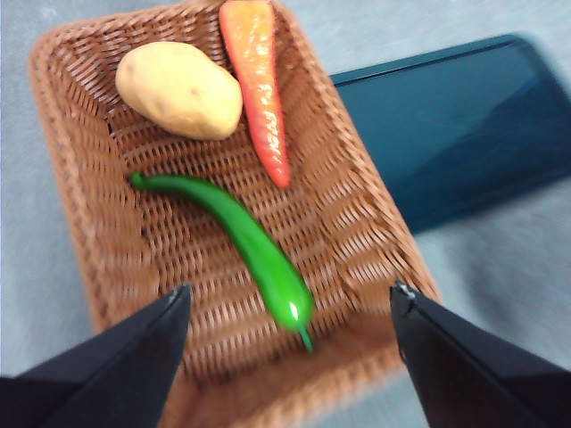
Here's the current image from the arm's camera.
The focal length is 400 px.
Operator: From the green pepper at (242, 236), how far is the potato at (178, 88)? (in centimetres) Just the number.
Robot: 11.4
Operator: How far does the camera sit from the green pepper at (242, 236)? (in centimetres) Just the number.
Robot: 27.7
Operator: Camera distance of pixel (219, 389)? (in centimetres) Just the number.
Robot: 26.4
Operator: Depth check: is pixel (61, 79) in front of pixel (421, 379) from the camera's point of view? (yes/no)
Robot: no
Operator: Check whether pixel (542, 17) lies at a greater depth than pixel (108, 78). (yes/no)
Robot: yes
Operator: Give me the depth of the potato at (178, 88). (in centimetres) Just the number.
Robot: 28.6
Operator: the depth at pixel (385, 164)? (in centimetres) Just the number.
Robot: 35.3
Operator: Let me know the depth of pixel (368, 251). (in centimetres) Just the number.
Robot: 28.5
